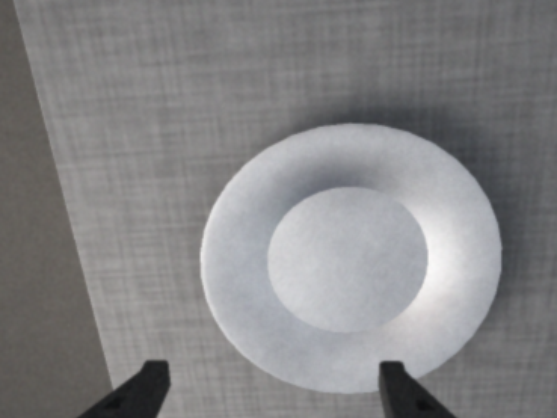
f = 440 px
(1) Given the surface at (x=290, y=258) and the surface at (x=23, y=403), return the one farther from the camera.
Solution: surface at (x=23, y=403)
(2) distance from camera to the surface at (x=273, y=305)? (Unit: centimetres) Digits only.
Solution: 26.7
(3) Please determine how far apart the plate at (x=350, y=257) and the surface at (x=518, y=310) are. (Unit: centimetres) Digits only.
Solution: 11.1
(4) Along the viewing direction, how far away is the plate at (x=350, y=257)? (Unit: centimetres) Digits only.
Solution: 25.5
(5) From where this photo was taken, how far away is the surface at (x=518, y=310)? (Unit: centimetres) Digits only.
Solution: 26.3
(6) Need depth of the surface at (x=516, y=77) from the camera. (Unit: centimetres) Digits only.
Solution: 22.0
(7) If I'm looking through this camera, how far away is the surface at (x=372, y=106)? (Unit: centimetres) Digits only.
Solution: 23.0
